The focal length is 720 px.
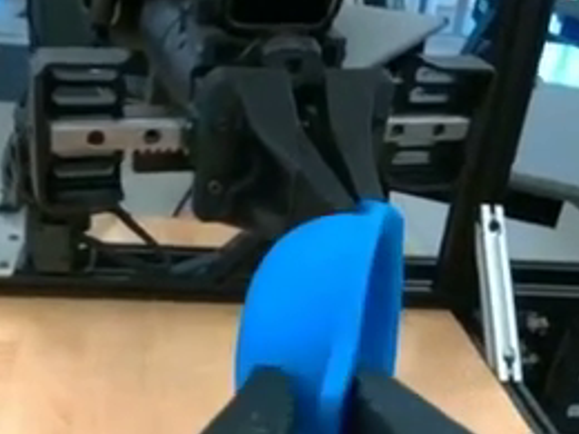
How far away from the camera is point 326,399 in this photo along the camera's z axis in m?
0.10

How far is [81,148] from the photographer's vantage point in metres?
0.26

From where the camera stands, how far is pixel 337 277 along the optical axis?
0.11 metres

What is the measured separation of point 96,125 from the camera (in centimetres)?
25.2

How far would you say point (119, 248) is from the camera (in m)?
0.65

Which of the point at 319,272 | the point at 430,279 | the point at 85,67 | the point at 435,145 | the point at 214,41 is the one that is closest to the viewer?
the point at 319,272

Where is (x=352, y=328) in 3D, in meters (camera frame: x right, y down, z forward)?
(0.009, 0.016, 0.103)

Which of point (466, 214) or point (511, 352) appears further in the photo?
point (466, 214)

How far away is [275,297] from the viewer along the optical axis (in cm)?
11.0

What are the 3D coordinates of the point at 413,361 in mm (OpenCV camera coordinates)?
(100, 118, 583)

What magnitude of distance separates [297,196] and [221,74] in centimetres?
5.1

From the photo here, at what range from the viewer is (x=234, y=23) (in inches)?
10.89

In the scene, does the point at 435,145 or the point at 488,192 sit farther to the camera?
the point at 488,192

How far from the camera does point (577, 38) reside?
14.990 feet

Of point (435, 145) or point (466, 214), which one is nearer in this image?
point (435, 145)

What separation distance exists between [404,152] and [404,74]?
35 mm

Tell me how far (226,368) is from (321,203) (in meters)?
0.34

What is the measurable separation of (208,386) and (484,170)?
298mm

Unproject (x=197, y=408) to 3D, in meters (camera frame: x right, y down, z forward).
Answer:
(-0.065, 0.134, 0.492)

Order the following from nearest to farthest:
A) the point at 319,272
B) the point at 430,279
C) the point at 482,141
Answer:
the point at 319,272 < the point at 482,141 < the point at 430,279

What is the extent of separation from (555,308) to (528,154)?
0.26 m

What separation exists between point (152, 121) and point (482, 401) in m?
0.39

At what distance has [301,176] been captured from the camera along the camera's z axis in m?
0.23
